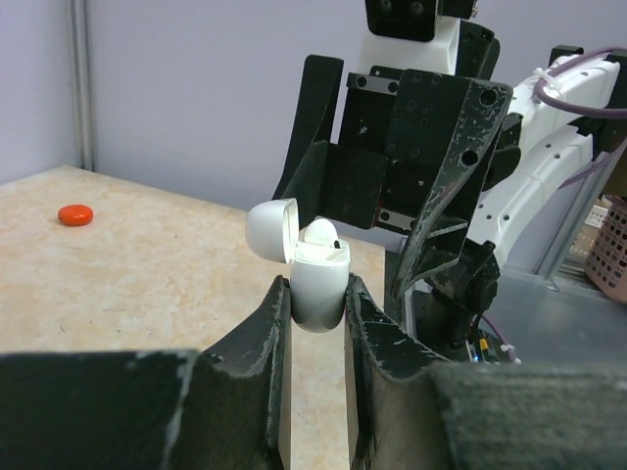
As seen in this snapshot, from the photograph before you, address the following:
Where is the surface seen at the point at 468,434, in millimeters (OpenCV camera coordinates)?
(12, 16, 30)

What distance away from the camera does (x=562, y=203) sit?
0.724 metres

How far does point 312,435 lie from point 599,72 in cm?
47.4

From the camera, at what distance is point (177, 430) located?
34mm

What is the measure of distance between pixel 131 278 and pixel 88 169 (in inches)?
19.20

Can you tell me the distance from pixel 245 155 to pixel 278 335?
0.745m

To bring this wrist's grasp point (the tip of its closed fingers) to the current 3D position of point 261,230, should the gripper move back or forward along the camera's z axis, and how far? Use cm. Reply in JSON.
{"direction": "back", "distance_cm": 2.0}

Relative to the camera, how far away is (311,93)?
22.2 centimetres

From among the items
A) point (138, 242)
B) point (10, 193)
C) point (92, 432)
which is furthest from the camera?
point (10, 193)

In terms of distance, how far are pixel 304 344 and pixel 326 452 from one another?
0.142 m

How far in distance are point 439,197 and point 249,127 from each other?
0.652 m

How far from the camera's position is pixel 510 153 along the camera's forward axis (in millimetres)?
332

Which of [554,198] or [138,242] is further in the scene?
[554,198]

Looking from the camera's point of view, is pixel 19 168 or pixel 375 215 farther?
pixel 19 168

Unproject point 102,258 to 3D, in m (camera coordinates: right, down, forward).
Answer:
(-0.311, 0.032, 0.546)

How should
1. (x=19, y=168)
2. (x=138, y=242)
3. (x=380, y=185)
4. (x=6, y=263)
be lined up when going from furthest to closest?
(x=19, y=168)
(x=138, y=242)
(x=6, y=263)
(x=380, y=185)

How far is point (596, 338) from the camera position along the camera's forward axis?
2.014ft

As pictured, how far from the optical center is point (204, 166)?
2.707 feet

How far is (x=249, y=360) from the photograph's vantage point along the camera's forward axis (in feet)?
0.231

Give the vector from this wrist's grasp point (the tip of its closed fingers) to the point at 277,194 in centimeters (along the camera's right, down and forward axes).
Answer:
(-2.2, -4.1, 5.3)

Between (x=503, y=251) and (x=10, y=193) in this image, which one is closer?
(x=503, y=251)

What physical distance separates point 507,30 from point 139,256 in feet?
2.297

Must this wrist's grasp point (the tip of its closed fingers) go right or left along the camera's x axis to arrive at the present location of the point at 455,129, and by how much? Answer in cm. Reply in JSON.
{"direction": "right", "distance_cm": 6.9}

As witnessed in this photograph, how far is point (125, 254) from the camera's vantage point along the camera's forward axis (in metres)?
0.565

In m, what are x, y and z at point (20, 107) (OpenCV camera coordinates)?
(-0.538, -0.232, 0.683)

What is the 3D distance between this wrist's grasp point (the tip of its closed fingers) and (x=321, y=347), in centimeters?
34.8

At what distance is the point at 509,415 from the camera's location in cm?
3.0
